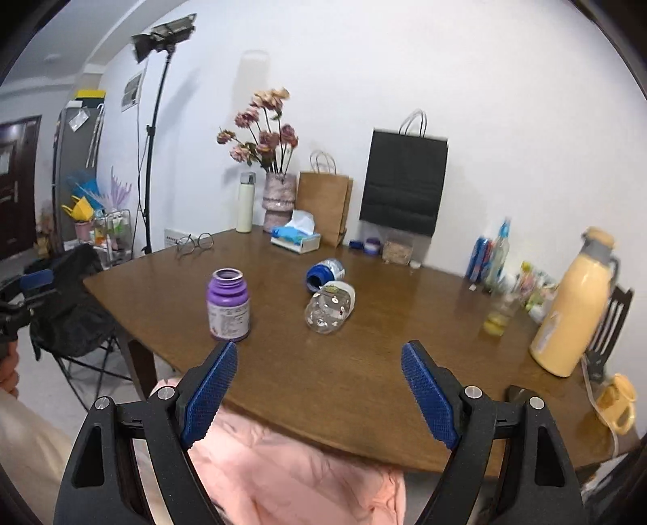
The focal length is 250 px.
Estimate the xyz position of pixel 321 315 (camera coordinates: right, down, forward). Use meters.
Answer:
(0.003, 0.070, 0.408)

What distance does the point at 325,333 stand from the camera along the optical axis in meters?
0.404

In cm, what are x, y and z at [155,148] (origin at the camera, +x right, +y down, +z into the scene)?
(-108.6, -83.3, 122.4)

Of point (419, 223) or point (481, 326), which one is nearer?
point (481, 326)

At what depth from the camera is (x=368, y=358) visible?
0.356m

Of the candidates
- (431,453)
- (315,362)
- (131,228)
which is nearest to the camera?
(431,453)

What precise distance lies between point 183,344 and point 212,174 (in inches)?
42.06

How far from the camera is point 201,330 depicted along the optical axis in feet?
1.169

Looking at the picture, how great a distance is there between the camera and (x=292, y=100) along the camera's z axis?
2.819 feet

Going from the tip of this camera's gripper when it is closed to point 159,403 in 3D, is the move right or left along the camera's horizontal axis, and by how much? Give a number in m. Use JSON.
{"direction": "left", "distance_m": 0.054}

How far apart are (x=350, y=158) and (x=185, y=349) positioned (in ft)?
2.753

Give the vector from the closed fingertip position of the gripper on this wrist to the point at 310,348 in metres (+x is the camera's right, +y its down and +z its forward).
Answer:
(-0.015, 0.077, 0.234)

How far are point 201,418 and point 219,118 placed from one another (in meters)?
1.340

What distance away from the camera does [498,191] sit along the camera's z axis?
69.0 centimetres

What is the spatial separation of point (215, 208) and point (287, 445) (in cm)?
119.1

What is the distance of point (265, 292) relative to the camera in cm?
50.8

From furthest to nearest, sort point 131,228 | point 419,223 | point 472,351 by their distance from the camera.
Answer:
point 131,228 > point 419,223 > point 472,351

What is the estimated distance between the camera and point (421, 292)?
2.039ft

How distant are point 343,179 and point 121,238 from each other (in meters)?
1.892

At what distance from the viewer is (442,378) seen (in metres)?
0.078

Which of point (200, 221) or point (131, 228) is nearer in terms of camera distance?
point (200, 221)

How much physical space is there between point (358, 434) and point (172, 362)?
0.828 feet

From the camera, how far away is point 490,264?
2.425 feet

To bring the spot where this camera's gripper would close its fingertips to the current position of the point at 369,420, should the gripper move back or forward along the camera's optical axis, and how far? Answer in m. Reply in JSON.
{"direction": "forward", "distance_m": 0.118}

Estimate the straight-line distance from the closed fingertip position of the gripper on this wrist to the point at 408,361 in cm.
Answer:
4.7

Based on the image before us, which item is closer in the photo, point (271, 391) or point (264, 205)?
point (271, 391)

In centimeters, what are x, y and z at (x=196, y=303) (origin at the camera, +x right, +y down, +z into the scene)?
(-23.1, 5.7, 42.3)
